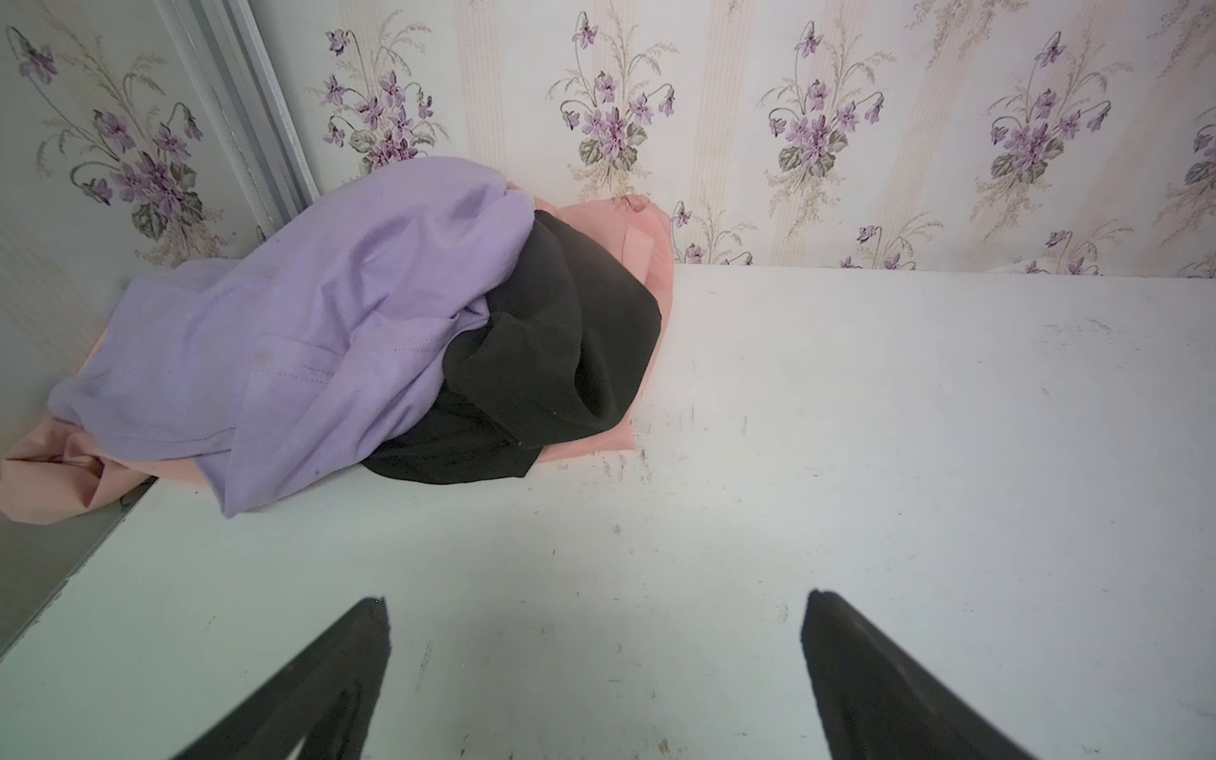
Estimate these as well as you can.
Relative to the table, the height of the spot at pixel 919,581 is 0.0 cm.
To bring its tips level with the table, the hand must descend 12.1 cm.
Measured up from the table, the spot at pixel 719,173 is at 7.7 cm.
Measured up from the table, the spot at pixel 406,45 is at 17.3 cm.
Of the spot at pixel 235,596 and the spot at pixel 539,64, the spot at pixel 539,64 is higher.
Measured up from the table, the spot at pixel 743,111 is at 13.0 cm.
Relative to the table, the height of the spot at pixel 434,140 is 9.9 cm.
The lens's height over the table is 22.1 cm.
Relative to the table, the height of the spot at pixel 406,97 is 13.3 cm.
